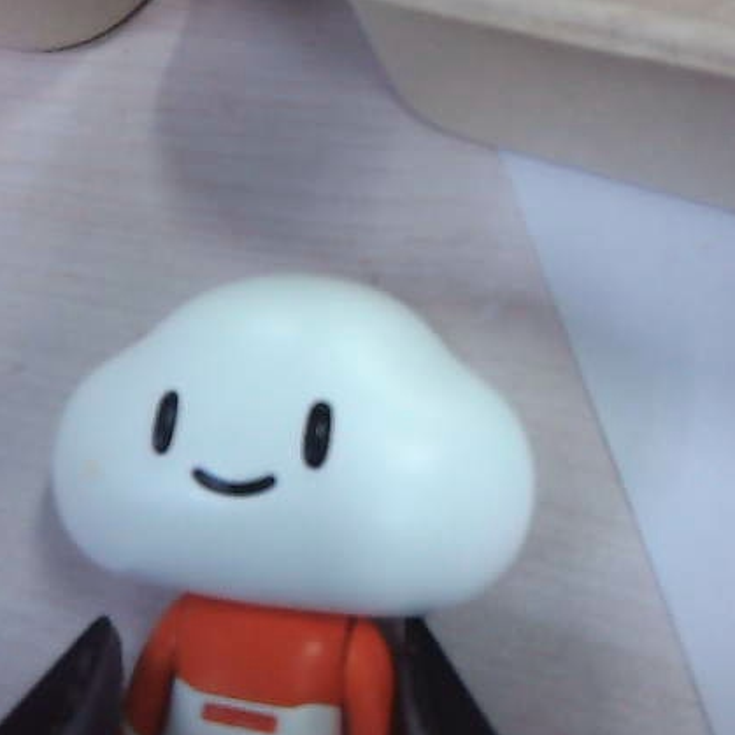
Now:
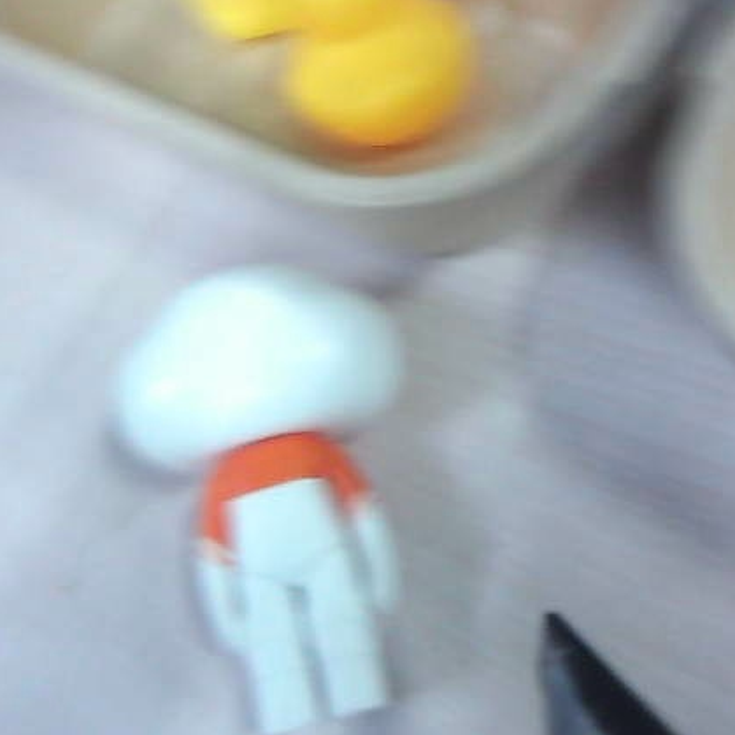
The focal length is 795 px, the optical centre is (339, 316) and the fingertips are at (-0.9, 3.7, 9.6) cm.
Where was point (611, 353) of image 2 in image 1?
[264, 112]
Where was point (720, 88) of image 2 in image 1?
out of view
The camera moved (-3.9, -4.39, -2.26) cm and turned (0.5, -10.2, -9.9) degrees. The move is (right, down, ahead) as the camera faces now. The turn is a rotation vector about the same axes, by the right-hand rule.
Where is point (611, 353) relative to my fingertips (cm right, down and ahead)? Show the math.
Same point in image 1: (264, 112)
Lens distortion: small
Without the rotation = (264, 112) rotated by (-0.5, 10.2, 9.9) degrees = (441, 121)
Disparity in y = 121 − 353 = -232 px
Pixels from centre = 121 − 316 = -195 px
Depth = (focal length × move down − pixels from centre × move ahead) / disparity = (795 × (-4.39) − (-195) × (-2.26)) / (-232) = (-3490.05 − 440.7) / (-232) = -3930.75 / (-232) = 16.9 cm
Right of the camera = (x − centre x) × depth / focal length = (611 − 339) × 16.9 / 795 = 5.8 cm
Down from the camera = (y − centre y) × depth / focal length = (353 − 316) × 16.9 / 795 = 0.8 cm
From the fingertips = (right, down, depth) − fingertips = (5.8, 0.8, 16.9) − (-0.9, 3.7, 9.6) = (6.7, -2.9, 7.3) cm
Would the fingertips close on that exact spot? no
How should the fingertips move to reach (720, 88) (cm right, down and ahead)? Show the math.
Same point in image 1: out of view, so can't triangulate
Estimated depth ≈ 13.7 cm
Right of the camera = (x − centre x) × depth / focal length = (720 − 339) × 13.7 / 795 = 6.6 cm
Down from the camera = (y − centre y) × depth / focal length = (88 − 316) × 13.7 / 795 = -3.9 cm
From the fingertips = (right, down, depth) − fingertips = (6.6, -3.9, 13.7) − (-0.9, 3.7, 9.6) = (7.5, -7.6, 4.1) cm
Would the fingertips close on that exact spot? no
